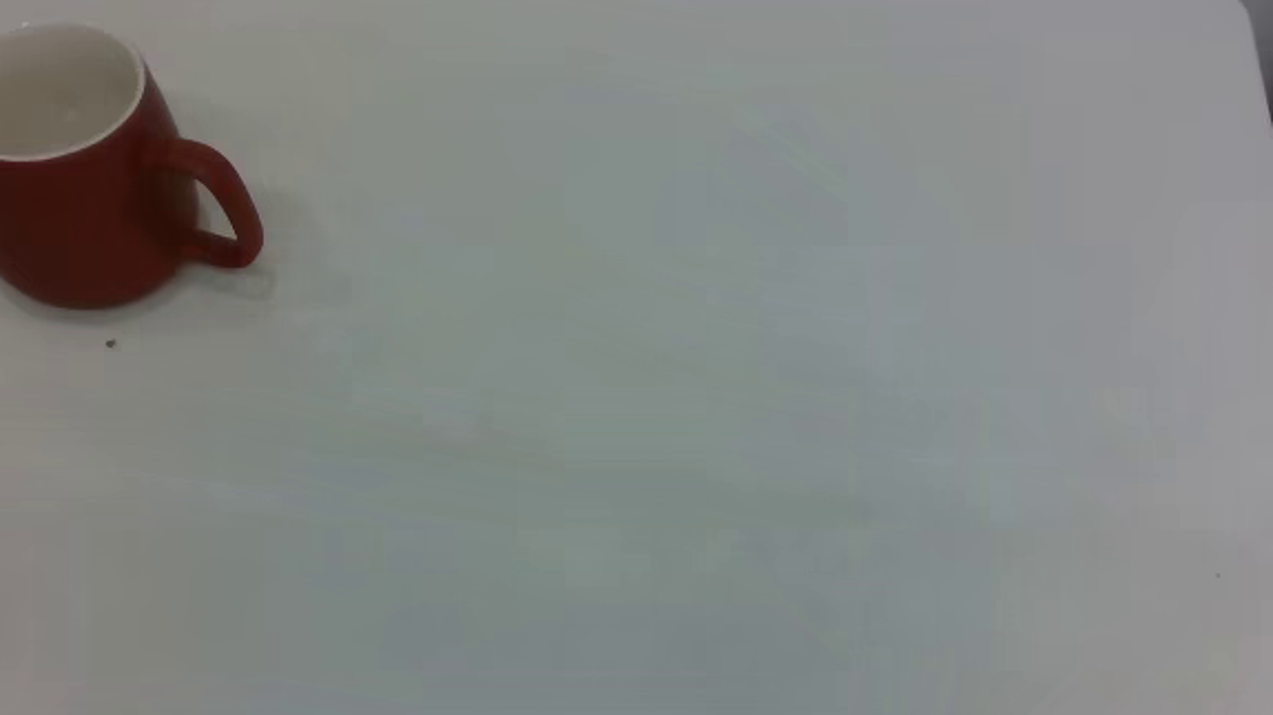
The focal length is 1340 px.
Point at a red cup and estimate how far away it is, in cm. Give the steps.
Location: (69, 209)
Endpoints: (50, 26), (136, 300)
Span in the image = sqrt((136 - 50)^2 + (300 - 26)^2) = 287 px
Actual span ≈ 11.2 cm
Depth = focal length * actual span / span in the image = 1340 * 11.2 / 287 = 52.3 cm
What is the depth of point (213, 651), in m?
0.506
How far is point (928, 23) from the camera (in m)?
0.690
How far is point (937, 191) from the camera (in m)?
0.630
